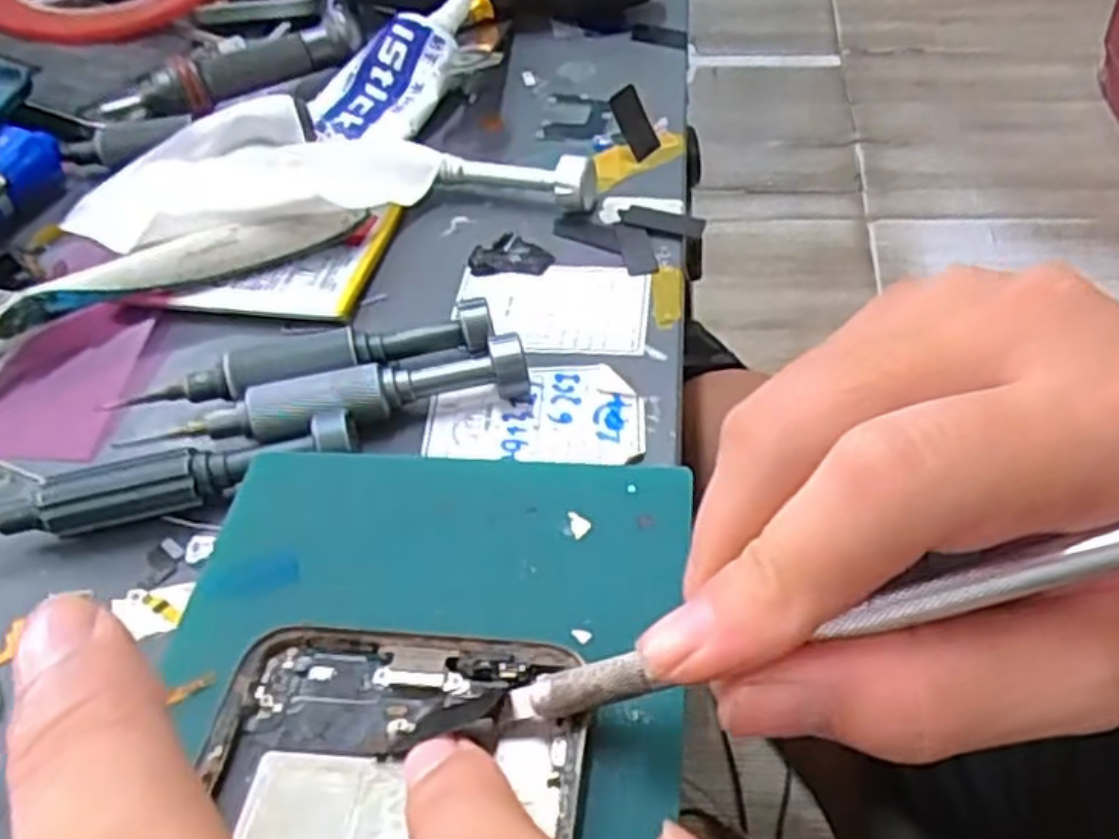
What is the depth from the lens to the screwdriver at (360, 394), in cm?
24.6
